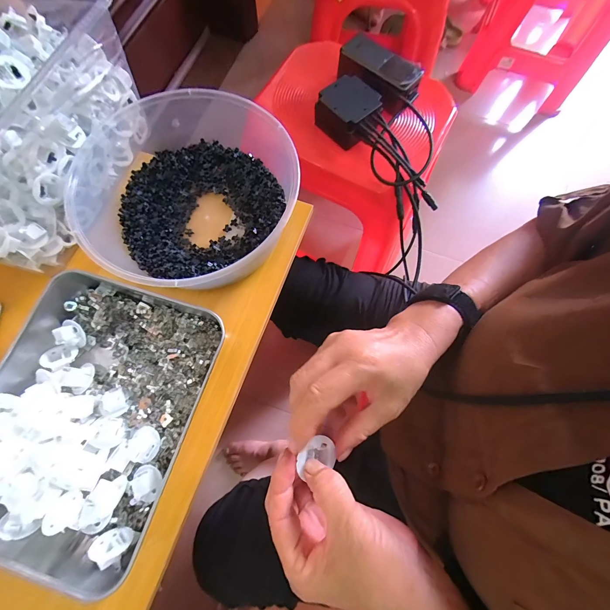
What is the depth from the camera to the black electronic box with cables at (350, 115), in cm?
45.3
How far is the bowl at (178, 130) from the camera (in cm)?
34.9
